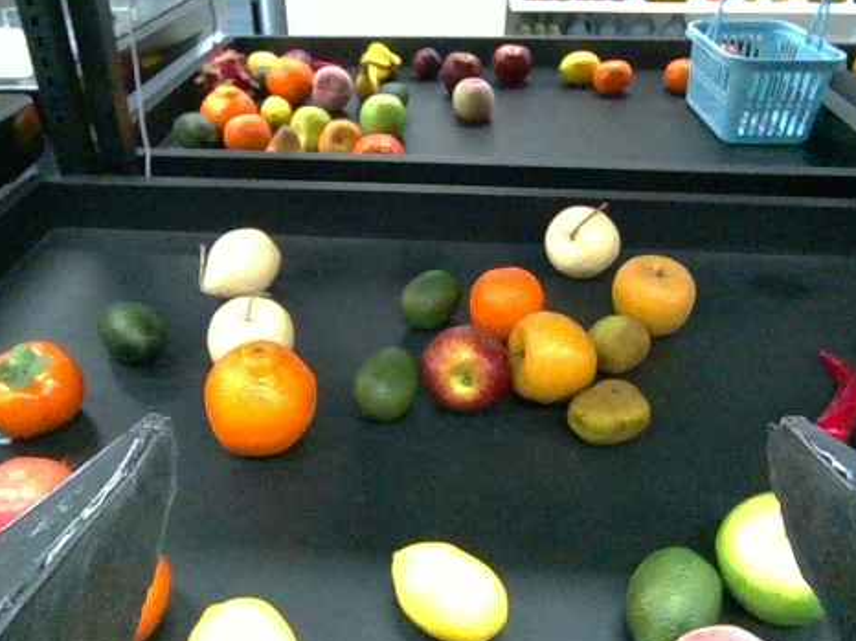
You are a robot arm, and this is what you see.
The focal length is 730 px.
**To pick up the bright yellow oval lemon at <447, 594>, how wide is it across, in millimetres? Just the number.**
59

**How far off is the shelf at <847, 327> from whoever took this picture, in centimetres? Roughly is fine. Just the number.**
83

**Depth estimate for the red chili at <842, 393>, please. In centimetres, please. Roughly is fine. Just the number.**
70

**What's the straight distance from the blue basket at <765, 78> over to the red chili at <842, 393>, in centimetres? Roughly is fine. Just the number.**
99

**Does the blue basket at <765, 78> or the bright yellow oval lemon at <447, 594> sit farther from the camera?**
blue basket

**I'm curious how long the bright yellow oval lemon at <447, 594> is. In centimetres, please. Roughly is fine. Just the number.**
9

